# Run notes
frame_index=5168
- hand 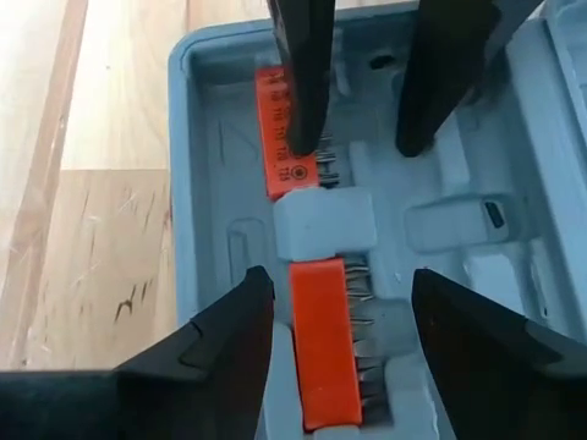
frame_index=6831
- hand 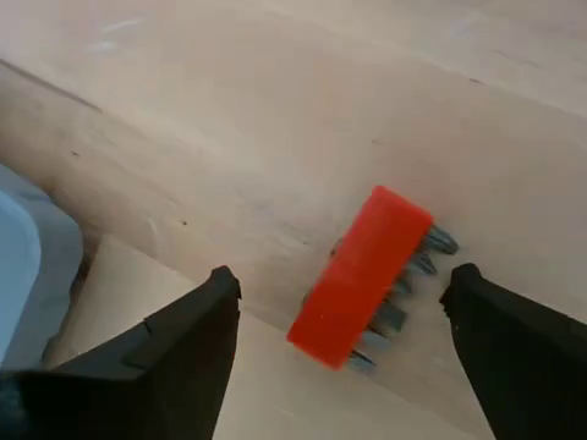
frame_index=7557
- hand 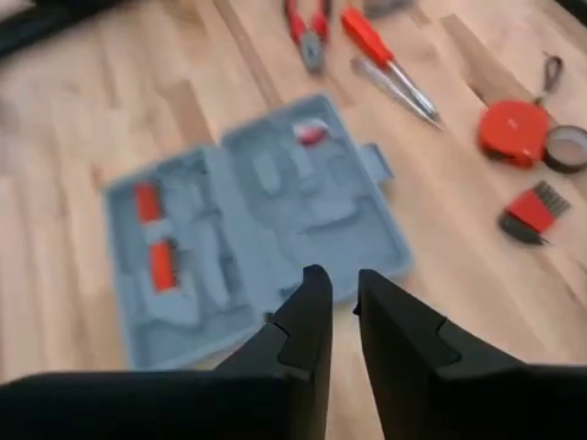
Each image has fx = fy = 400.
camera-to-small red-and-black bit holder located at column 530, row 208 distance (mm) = 330
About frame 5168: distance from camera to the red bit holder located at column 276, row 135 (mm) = 135
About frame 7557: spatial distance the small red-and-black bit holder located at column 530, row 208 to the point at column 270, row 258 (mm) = 229
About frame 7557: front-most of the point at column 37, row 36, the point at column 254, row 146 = point at column 254, row 146
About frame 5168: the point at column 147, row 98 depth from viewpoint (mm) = 163
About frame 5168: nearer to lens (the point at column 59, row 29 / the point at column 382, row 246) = point at column 382, row 246
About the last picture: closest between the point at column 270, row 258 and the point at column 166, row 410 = point at column 166, row 410
